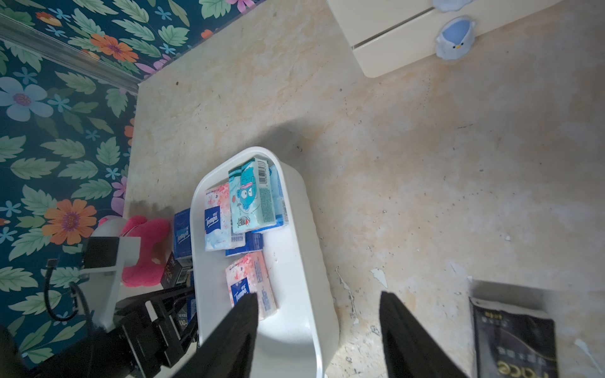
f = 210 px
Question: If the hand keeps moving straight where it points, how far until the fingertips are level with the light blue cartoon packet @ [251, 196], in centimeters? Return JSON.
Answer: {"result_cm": 14}

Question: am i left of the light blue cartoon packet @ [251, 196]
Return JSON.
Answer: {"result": false}

